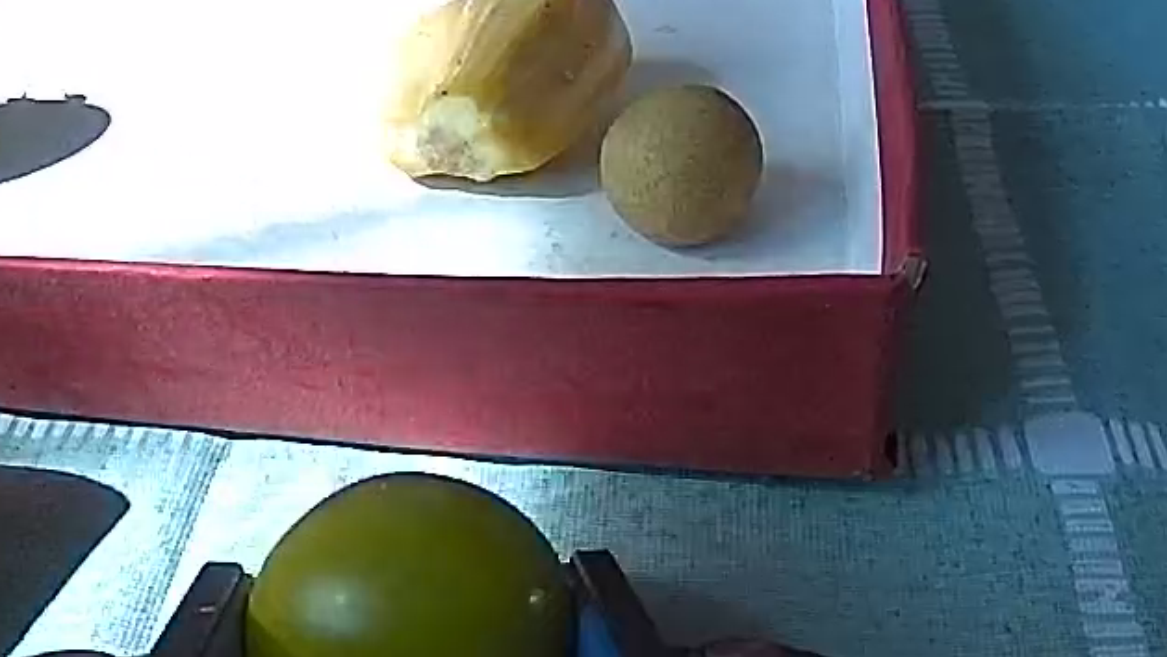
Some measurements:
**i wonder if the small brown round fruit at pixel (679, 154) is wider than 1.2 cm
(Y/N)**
Y

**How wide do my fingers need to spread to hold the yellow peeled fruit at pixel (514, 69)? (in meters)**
The yellow peeled fruit at pixel (514, 69): about 0.051 m.

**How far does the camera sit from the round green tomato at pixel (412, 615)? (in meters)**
Depth: 0.123 m.

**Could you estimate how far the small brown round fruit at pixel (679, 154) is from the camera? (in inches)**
The depth is 8.8 in.

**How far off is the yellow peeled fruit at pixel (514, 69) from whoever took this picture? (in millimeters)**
Around 245 mm.

